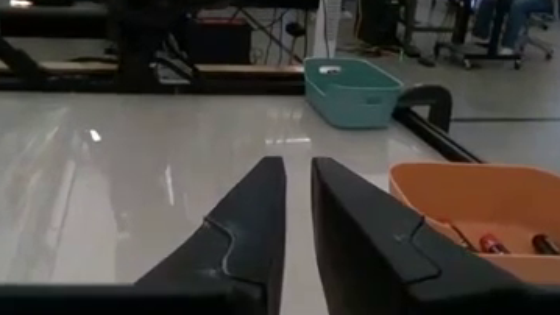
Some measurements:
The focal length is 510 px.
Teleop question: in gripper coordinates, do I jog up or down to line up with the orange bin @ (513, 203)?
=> down
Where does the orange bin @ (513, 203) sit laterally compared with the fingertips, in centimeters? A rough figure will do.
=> 22 centimeters to the right
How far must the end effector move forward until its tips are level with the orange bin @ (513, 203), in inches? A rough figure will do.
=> 11 inches
